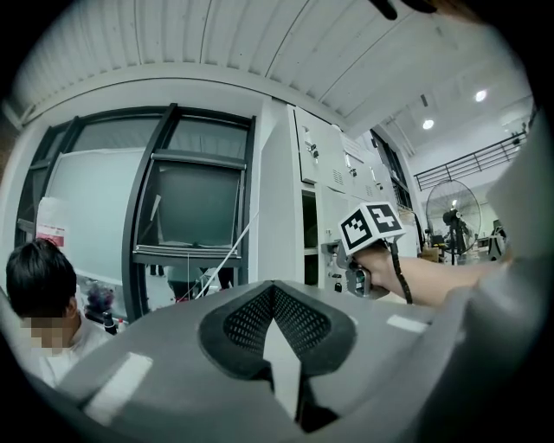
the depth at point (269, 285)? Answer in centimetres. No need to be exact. 10 centimetres
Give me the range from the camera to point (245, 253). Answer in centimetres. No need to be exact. 97 centimetres
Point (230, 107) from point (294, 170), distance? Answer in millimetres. 1362 millimetres
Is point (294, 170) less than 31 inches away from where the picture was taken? yes
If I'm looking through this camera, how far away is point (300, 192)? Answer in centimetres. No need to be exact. 44 centimetres
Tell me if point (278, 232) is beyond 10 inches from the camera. yes
